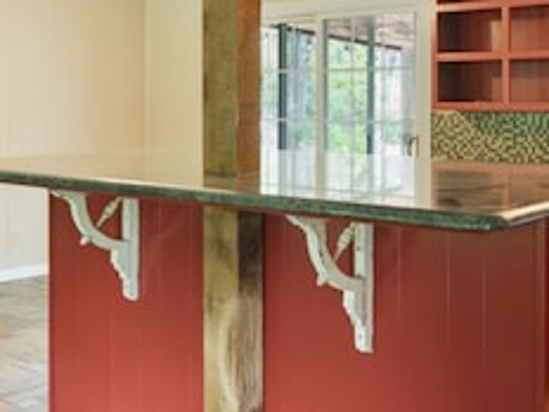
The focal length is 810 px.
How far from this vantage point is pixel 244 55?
92.4 inches

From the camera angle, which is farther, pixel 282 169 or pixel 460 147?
pixel 460 147

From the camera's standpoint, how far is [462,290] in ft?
6.13

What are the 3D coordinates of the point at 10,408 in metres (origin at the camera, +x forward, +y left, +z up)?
(3.65, 1.07, -0.84)

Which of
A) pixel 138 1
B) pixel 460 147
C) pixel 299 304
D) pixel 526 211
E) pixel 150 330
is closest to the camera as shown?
pixel 526 211

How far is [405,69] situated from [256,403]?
3.28m

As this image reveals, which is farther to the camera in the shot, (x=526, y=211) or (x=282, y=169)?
(x=282, y=169)

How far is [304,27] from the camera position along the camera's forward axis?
226 inches

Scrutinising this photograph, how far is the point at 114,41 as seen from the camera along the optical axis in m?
6.63

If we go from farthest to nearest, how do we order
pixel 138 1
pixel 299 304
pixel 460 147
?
1. pixel 138 1
2. pixel 460 147
3. pixel 299 304

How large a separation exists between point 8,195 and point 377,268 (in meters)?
4.72

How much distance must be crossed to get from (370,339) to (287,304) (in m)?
0.32

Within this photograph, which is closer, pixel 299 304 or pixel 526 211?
pixel 526 211

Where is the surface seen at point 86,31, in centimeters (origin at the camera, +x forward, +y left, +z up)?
(645, 139, 133)

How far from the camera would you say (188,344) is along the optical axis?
8.56 ft

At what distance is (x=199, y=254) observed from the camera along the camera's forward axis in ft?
8.36

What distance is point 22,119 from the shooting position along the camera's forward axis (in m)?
6.19

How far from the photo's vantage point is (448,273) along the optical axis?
1.90 m

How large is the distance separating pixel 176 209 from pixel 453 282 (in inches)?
40.1

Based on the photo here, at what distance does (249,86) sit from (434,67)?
8.02 ft

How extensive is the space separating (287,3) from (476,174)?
383 centimetres

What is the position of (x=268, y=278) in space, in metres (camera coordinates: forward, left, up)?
(2.33, 0.01, -0.20)

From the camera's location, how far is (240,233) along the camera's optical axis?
2.28 m
